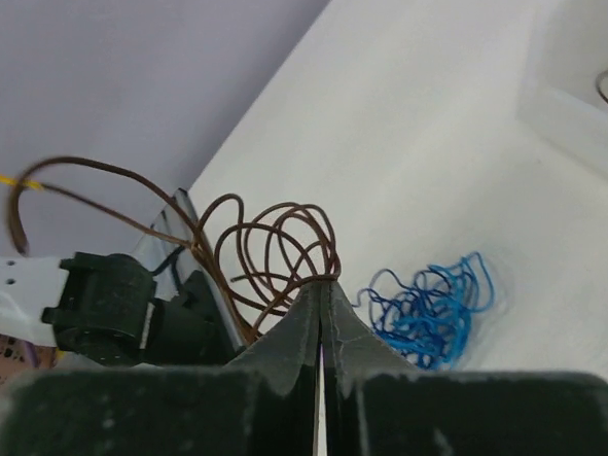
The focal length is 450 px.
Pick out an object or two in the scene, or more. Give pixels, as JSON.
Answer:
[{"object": "clear shallow tray", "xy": [601, 128]}]

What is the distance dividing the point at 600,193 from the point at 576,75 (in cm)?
7.6

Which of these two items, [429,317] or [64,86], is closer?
[429,317]

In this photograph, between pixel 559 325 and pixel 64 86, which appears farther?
pixel 64 86

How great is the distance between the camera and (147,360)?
40.6 cm

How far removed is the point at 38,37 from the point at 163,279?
32.8cm

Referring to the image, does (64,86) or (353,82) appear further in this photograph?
(64,86)

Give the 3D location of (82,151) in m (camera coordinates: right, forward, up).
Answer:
(-0.308, 0.635, 0.106)

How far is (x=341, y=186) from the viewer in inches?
16.65

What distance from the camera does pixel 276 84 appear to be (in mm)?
622

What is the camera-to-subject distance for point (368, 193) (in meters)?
0.392

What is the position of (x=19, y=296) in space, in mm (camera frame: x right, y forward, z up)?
(-221, 353, -54)

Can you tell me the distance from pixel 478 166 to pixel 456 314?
116 mm

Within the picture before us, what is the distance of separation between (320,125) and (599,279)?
33.3 centimetres

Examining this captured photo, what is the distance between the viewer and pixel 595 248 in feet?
0.785

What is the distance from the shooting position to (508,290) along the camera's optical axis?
0.864 ft

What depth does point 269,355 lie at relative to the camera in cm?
8.3

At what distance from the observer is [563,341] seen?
23.0 cm
